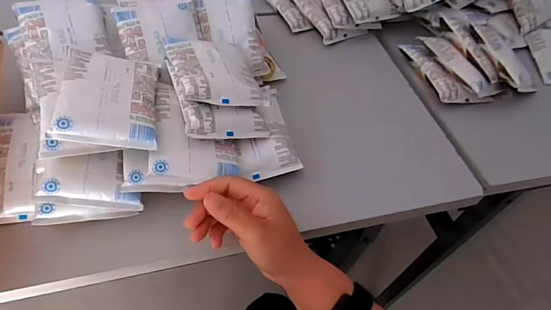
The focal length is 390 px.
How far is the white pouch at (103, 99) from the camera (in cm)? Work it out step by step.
Edges: (53, 105), (155, 104)
Actual size ~ 10.5 cm
Apparent size = sqrt((155 - 53)**2 + (105 - 104)**2) = 102 px
Depth = focal length * actual size / apparent size = 390 * 10.5 / 102 = 40.1 cm
